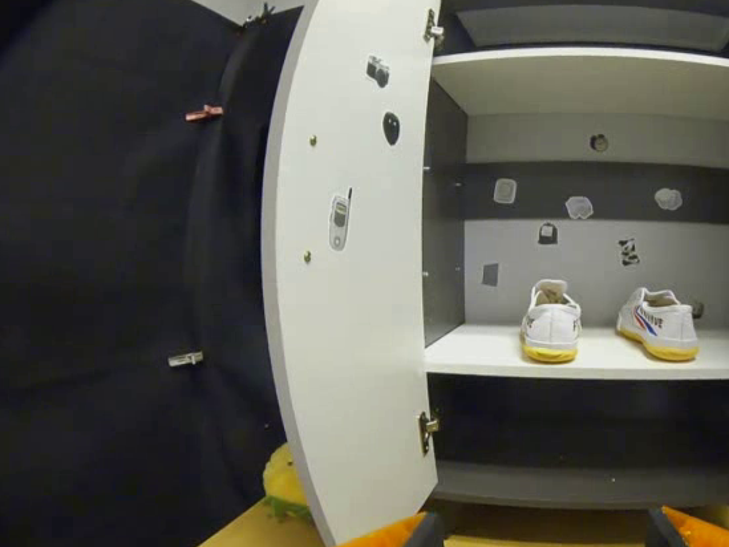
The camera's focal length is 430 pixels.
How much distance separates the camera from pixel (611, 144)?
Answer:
62.7 centimetres
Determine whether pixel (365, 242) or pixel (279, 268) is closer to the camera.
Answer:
pixel (279, 268)
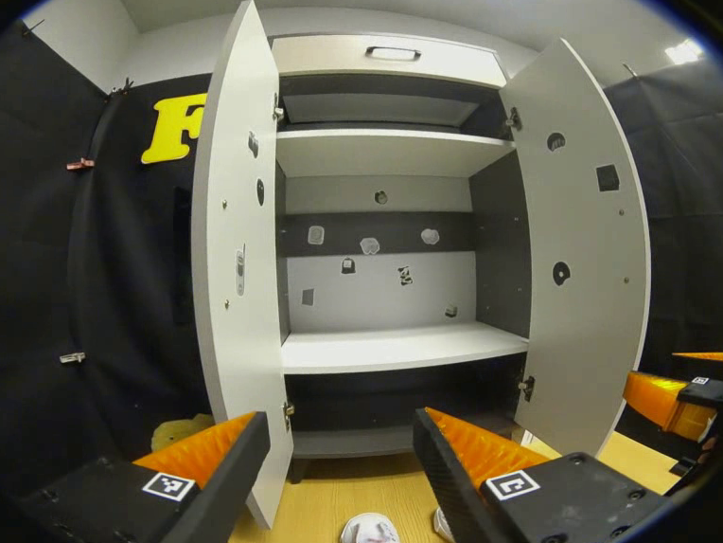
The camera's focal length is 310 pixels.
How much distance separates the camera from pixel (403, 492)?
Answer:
43.3 centimetres
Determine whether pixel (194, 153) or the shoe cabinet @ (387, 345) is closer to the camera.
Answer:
the shoe cabinet @ (387, 345)
